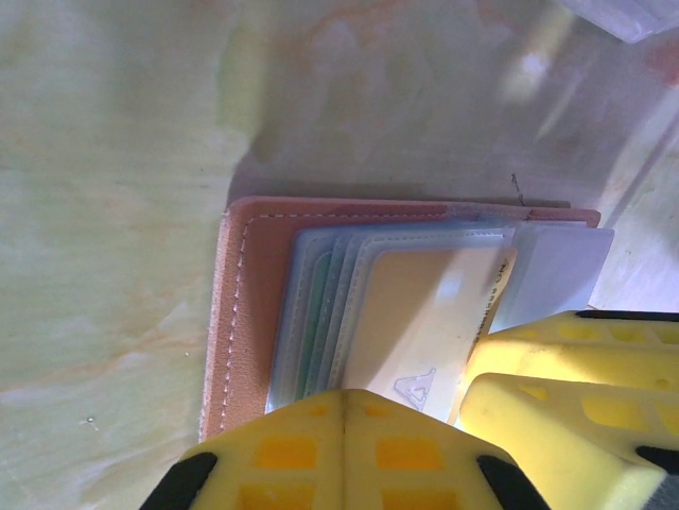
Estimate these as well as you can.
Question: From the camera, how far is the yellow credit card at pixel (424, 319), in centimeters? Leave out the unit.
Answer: 10.1

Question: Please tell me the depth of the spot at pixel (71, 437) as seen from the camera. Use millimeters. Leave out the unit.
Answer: 70

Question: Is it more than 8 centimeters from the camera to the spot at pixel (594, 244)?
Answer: yes

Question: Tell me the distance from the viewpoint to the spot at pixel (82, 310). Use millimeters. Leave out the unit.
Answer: 63

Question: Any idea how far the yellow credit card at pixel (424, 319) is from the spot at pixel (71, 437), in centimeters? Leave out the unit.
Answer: 7.5

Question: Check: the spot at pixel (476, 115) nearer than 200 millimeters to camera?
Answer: yes

